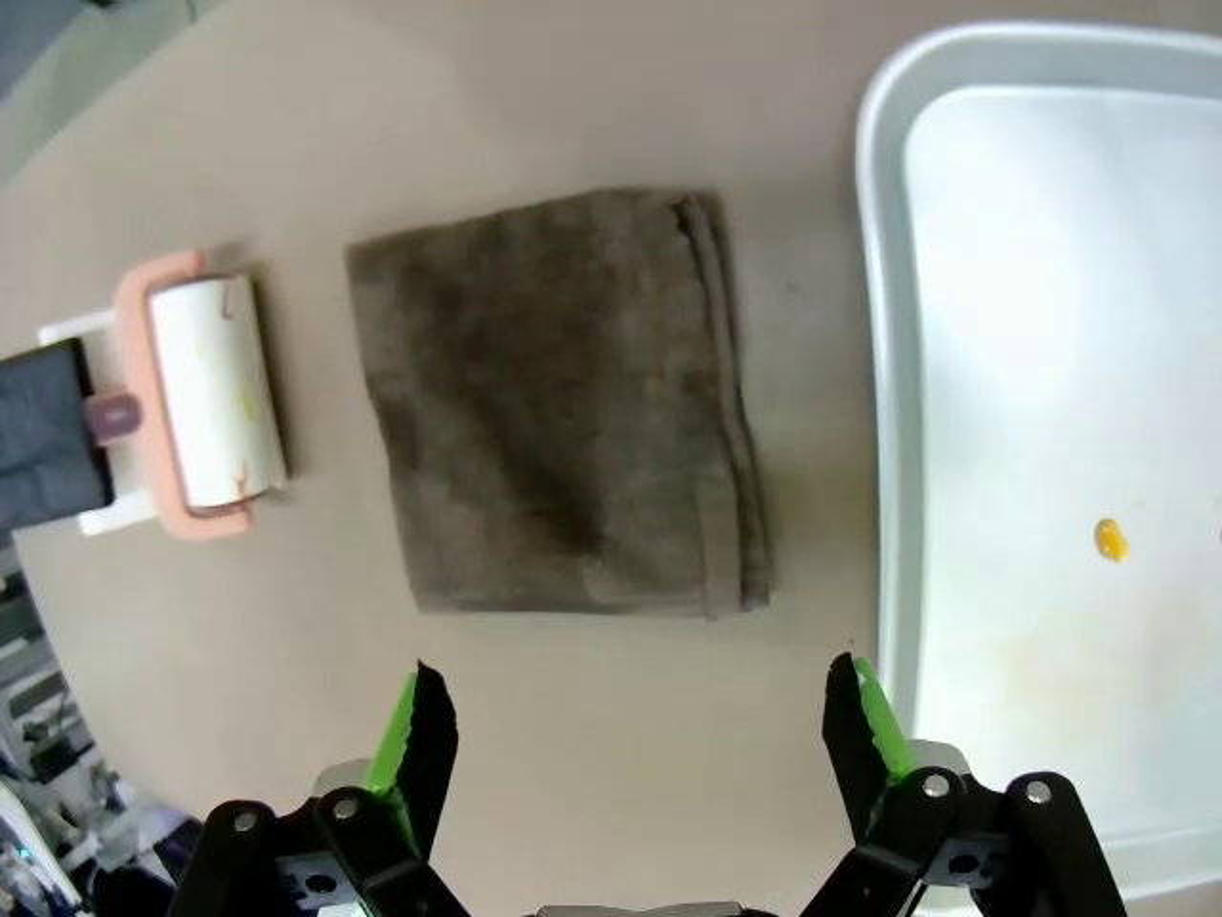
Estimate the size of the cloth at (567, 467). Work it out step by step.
True size ~ 16.0 cm
Edge pixels: (530, 205), (588, 612)
Size in pixels = sqrt((588 - 530)**2 + (612 - 205)**2) = 411 px
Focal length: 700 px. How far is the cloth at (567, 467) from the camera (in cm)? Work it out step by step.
Distance = focal length * true size / size in pixels = 700 * 16.0 / 411 = 27.3 cm
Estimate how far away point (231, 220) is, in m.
0.307
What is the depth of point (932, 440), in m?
0.227
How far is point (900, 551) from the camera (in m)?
0.220
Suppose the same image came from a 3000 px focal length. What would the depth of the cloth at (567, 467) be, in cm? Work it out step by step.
Distance = focal length * true size / size in pixels = 3000 * 16.0 / 411 = 116.8 cm
